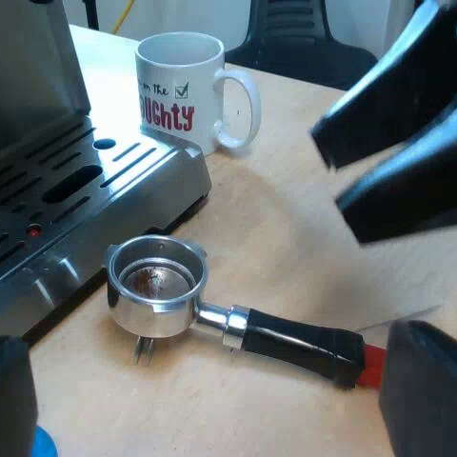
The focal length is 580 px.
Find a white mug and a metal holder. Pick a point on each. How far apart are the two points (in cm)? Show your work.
White mug: pixel (182, 88), depth ~ 50.4 cm
Metal holder: pixel (155, 285), depth ~ 35.6 cm
Offset in the image plane ~ 16.2 cm
Depth offset = 50.4 - 35.6 = 14.8 cm
Straight-line distance = sqrt(offset in the image plane**2 + depth offset**2) = sqrt(16.2**2 + 14.8**2) = 21.9 cm
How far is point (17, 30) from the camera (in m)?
0.43
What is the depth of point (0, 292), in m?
0.34
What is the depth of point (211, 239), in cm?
46.1
